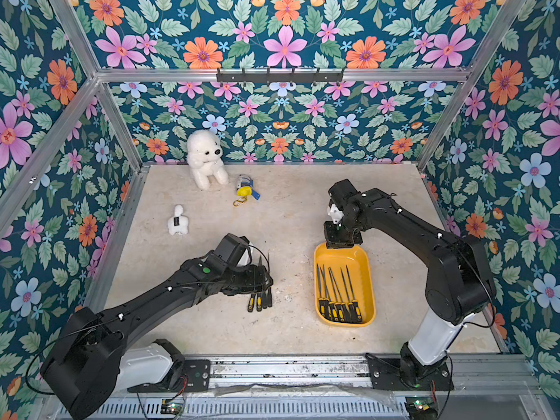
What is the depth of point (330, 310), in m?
0.843
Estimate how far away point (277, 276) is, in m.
0.929
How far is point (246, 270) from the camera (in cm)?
75.4
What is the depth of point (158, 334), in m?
0.826
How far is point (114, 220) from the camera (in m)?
1.115
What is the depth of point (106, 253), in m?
1.034
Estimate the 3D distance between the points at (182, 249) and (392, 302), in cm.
67.3
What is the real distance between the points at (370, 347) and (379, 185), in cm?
60.1
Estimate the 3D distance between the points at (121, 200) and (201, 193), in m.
0.322
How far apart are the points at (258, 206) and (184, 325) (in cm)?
46.4
